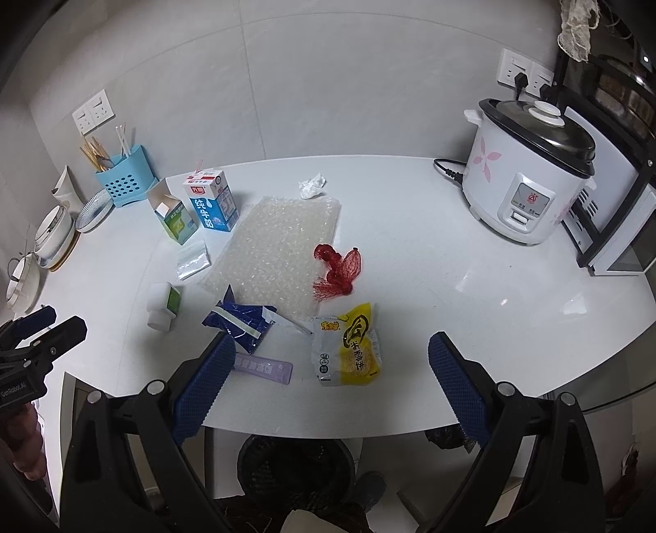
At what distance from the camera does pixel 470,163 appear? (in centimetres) 39 centimetres
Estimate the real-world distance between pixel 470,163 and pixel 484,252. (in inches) 7 inches
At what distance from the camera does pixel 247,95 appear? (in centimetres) 41 centimetres
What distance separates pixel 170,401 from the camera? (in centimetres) 6 centimetres
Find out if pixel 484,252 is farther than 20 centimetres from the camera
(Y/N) Y
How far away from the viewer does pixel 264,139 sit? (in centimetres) 50 centimetres
